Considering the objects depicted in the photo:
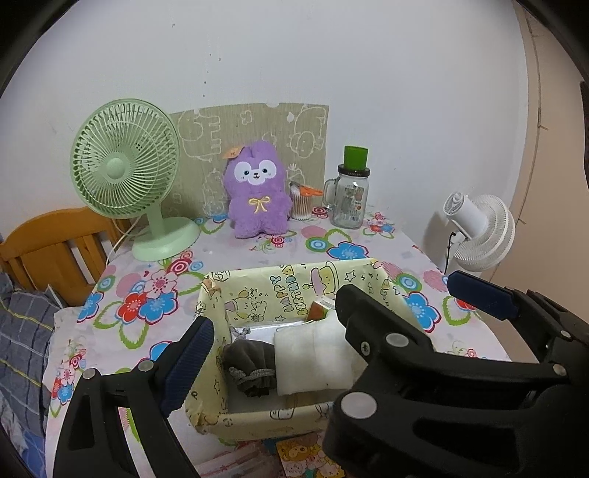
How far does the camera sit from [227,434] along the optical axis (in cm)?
11.5

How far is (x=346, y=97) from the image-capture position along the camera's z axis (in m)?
0.459

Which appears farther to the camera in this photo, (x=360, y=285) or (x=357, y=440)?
(x=360, y=285)

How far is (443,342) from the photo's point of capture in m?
0.256

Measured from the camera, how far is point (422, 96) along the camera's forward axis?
473mm

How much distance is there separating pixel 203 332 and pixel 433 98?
0.803 meters

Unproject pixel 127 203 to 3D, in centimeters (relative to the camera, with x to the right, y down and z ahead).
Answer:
(-28.2, -9.0, 29.1)

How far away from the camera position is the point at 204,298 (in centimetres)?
19.8

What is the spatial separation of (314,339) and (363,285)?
0.332 feet

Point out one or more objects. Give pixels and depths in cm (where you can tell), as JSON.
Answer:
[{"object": "yellow cartoon-print box", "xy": [290, 283], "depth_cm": 24.3}, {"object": "purple plush toy", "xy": [258, 194], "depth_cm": 44.3}, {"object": "grey drawstring pouch", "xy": [250, 363], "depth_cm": 19.4}, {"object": "folded white cloth", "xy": [313, 358], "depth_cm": 18.9}, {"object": "green desk fan", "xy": [126, 176], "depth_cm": 26.2}, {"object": "wooden chair", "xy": [44, 242]}]

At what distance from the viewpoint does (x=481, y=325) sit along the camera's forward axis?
27.0 cm

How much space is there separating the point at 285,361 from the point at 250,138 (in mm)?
487

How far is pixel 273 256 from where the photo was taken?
0.422 meters

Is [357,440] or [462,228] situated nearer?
[357,440]

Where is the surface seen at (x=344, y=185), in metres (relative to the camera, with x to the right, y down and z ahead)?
(0.102, -0.154, 0.465)

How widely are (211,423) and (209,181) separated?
1.747 feet

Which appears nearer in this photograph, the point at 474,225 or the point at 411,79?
the point at 411,79

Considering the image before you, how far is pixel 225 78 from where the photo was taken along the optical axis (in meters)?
0.379
